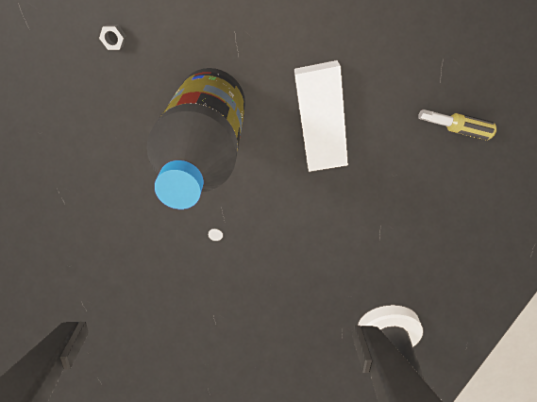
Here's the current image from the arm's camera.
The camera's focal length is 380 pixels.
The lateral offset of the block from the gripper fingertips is 7.9 cm to the right.
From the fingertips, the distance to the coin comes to 34.9 cm.
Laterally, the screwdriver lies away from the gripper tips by 21.7 cm to the right.
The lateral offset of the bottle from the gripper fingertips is 2.8 cm to the left.
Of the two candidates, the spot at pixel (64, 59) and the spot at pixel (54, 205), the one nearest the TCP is the spot at pixel (64, 59).
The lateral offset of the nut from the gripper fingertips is 12.4 cm to the left.
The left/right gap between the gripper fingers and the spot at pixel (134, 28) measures 9.8 cm to the left.
